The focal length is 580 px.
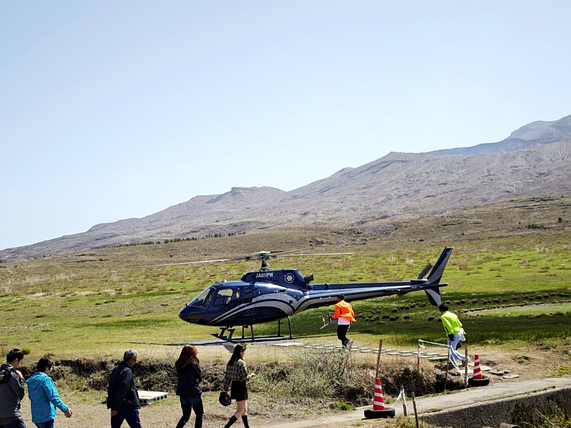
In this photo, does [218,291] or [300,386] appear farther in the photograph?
[218,291]

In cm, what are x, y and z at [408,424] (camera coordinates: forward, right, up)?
(1163, 247, -422)

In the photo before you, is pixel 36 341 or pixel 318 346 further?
pixel 36 341

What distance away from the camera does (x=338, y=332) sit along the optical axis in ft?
55.9

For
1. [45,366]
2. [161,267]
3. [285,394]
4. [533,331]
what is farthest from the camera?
[161,267]

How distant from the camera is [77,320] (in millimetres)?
28281

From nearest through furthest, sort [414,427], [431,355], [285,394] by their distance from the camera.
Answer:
1. [414,427]
2. [285,394]
3. [431,355]

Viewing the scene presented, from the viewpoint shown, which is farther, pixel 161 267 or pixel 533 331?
pixel 161 267

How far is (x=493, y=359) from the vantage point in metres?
16.4

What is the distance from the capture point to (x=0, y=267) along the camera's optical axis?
7525 cm

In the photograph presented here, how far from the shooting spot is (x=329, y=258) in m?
64.0

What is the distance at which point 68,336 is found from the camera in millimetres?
22656

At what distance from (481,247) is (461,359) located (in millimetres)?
57738

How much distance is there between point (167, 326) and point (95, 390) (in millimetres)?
9032

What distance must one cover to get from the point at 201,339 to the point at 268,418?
8.70 metres

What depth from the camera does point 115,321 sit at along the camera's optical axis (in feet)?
90.2

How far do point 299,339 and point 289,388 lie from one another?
635 centimetres

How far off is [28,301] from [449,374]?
99.5 ft

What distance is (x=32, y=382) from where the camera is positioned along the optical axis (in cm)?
944

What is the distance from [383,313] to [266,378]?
13.5 meters

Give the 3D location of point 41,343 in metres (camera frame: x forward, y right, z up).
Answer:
(20.84, -8.77, -4.67)

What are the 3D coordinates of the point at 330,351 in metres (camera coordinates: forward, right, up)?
(15.52, 1.21, -3.69)

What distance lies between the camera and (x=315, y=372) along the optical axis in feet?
48.1
